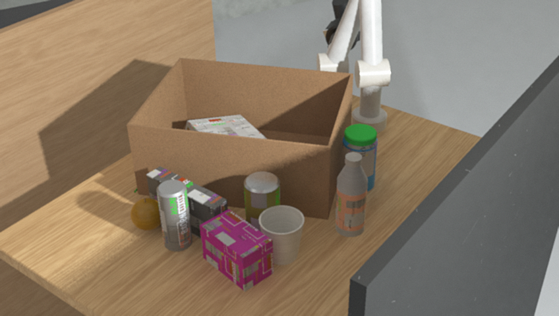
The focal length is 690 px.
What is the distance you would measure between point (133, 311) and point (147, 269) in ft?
0.336

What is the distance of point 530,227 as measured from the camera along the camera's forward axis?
1.317m

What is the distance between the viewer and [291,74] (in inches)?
60.44

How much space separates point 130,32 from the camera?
5.695 feet

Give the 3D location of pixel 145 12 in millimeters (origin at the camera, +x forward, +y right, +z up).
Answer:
(1755, -340, 369)

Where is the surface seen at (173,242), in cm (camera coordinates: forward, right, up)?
(127.2, -19.5, -15.6)

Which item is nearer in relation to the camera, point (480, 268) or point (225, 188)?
point (480, 268)

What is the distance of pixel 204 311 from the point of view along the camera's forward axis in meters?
1.165

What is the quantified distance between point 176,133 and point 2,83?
1.453 feet

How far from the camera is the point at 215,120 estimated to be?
1.550 m

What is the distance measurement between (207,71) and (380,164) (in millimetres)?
447

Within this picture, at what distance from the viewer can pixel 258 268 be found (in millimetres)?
1198

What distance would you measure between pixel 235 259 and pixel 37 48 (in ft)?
2.333

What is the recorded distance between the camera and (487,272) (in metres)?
1.134

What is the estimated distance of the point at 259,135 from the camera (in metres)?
1.544

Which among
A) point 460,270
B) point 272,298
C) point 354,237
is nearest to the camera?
point 460,270

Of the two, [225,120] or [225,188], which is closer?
[225,188]

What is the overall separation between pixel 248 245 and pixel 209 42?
3.150 feet

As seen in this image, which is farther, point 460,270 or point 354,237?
point 354,237

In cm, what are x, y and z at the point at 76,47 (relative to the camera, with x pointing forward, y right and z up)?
(161.6, -47.4, 25.8)

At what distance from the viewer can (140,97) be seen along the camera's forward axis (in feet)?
6.040

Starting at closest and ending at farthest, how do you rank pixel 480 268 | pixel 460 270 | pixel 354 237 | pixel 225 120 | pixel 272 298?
pixel 460 270
pixel 480 268
pixel 272 298
pixel 354 237
pixel 225 120

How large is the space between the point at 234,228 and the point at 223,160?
0.556 ft
